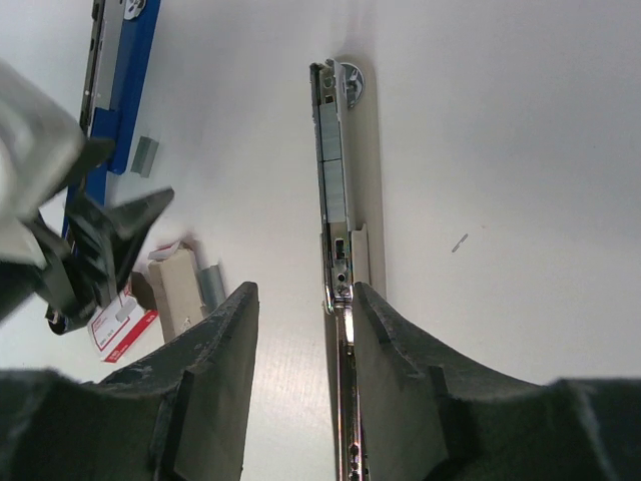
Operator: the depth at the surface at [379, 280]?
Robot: around 25.4 centimetres
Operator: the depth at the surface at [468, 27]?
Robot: around 23.2 centimetres
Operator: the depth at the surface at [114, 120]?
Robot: around 32.7 centimetres
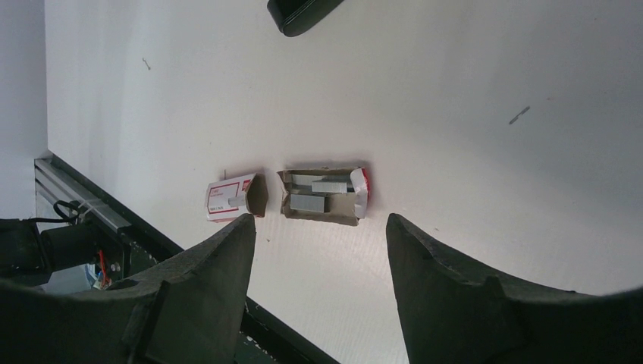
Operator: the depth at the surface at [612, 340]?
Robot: around 3.8 centimetres
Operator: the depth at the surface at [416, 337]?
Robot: around 10.3 centimetres
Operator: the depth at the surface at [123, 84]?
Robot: around 42.6 centimetres
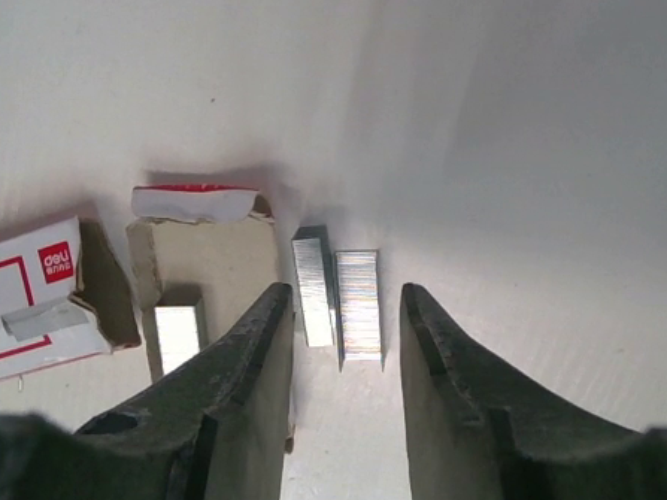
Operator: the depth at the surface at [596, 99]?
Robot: around 15.8 centimetres
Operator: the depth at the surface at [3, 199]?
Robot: around 19.0 centimetres
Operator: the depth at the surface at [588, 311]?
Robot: around 17.7 centimetres
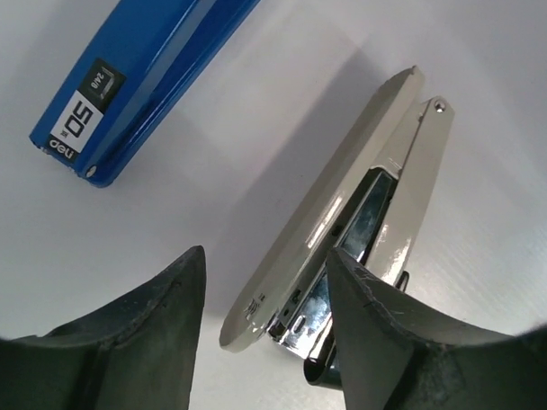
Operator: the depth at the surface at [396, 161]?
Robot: around 18.2 centimetres
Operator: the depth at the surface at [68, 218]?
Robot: around 17.7 centimetres
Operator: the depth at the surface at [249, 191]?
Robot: around 19.3 centimetres
